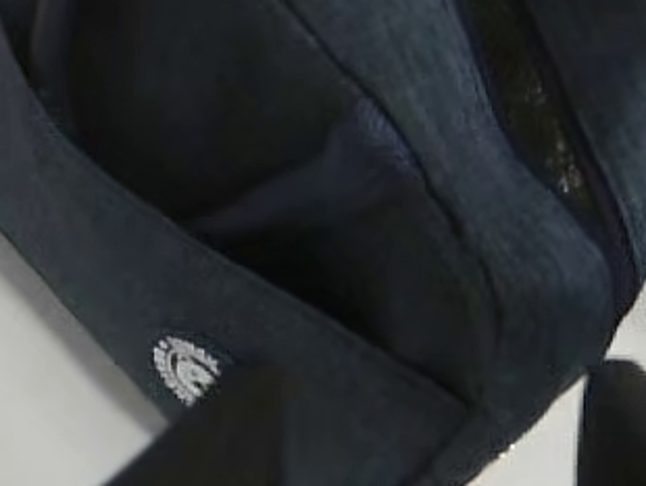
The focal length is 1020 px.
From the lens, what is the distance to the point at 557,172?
11.13 inches

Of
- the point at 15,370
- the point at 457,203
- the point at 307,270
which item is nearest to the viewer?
the point at 457,203

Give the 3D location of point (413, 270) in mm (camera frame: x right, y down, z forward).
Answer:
(22, 6, 244)

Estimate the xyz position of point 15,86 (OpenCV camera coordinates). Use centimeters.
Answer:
(-8.5, -4.4, 29.2)

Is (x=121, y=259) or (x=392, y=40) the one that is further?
(x=121, y=259)

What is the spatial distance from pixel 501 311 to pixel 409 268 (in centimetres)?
2.8

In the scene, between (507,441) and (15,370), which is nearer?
(507,441)

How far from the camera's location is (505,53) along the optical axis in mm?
311

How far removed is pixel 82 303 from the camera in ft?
1.128

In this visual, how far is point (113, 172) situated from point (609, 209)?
0.140 metres

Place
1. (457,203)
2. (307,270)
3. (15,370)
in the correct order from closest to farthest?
1. (457,203)
2. (307,270)
3. (15,370)

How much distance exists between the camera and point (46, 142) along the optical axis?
0.283 m

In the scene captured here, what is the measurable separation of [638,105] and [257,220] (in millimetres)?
110

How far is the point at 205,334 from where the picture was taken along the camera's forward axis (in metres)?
0.292

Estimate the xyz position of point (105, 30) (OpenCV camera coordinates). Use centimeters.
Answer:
(-5.8, -5.7, 27.7)

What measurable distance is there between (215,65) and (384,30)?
1.93 inches

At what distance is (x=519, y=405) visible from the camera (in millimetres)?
253

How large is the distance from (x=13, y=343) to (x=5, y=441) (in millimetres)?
34

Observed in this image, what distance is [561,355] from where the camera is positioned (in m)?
0.248

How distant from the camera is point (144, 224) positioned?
0.904ft

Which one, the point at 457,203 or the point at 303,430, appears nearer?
the point at 457,203

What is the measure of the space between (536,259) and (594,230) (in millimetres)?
36

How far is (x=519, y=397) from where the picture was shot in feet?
0.819
